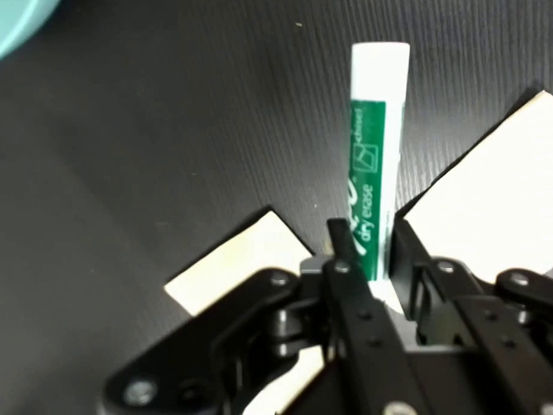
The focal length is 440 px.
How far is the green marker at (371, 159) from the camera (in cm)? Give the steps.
Physical span ≈ 1.6 cm
Edge pixels: (349, 158), (399, 162)
Apparent span = √((399 - 349)² + (162 - 158)²) = 50 px
Depth = focal length · physical span / apparent span = 440 · 1.6 / 50 = 14.1 cm
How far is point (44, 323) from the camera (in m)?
0.34
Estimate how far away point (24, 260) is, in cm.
31.9
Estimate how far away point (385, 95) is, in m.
0.14
